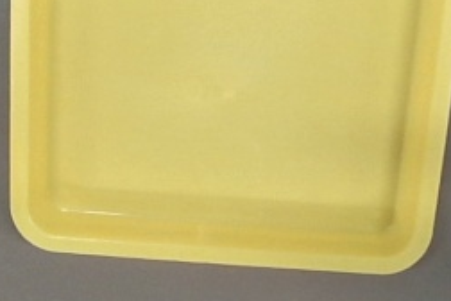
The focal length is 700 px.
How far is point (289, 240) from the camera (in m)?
0.559
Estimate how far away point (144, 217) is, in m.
0.571
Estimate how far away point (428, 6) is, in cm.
52.2
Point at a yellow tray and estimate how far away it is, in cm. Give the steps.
Pixel: (233, 85)
Edge pixels: (10, 78), (448, 106)
Apparent span = sqrt((448 - 10)**2 + (106 - 78)**2) = 439 px
Actual span ~ 33.1 cm
Distance from the camera = focal length * actual span / apparent span = 700 * 33.1 / 439 = 52.8 cm
